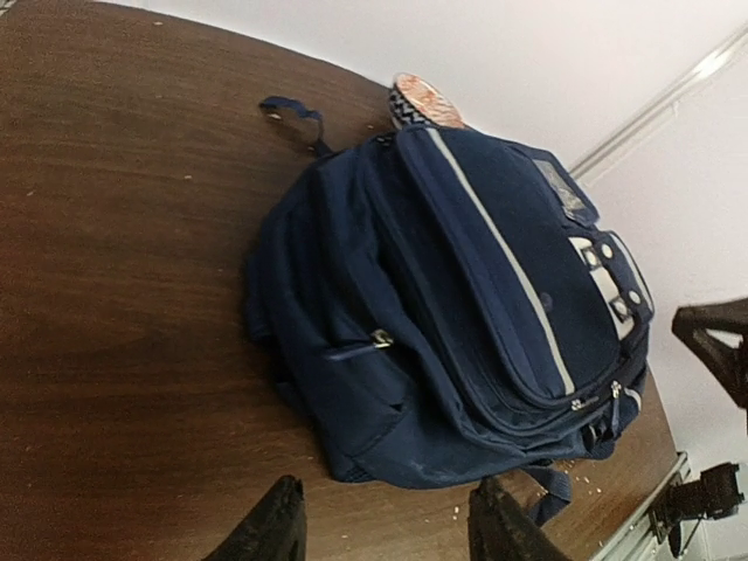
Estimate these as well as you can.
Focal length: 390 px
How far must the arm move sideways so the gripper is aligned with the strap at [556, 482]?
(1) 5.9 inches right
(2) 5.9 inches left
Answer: 1
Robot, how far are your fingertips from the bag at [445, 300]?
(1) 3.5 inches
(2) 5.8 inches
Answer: 2
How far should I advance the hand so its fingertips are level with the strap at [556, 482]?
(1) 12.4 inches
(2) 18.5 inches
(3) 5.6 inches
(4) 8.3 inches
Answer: 3
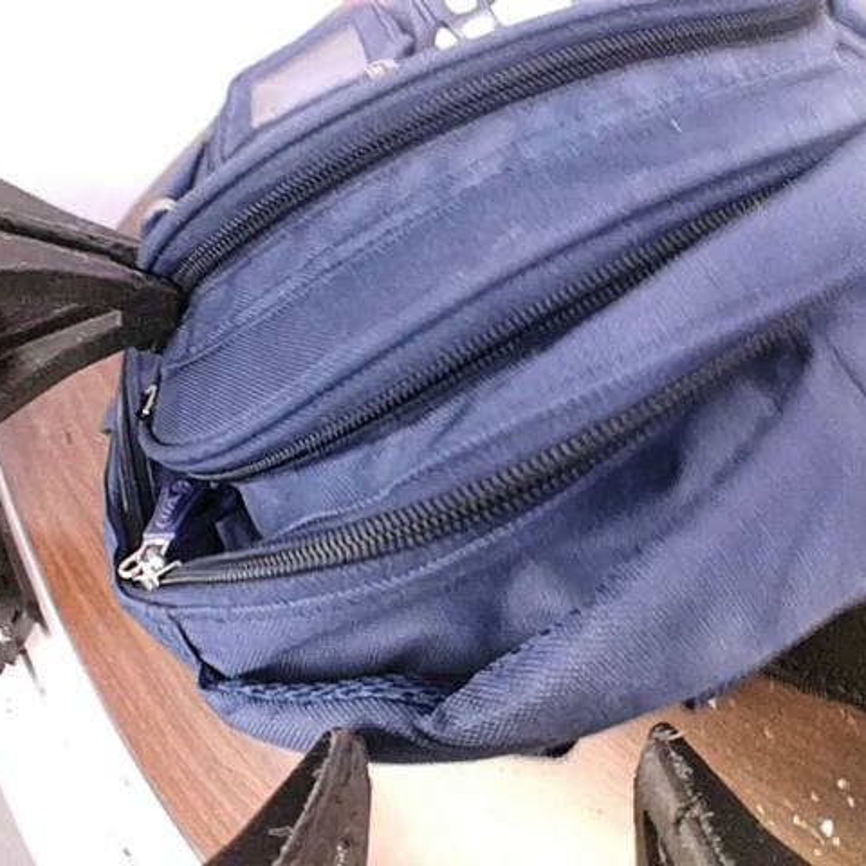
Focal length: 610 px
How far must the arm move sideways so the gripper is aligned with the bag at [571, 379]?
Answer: 0.5 inches right
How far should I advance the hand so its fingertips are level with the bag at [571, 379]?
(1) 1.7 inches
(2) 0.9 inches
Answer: 1
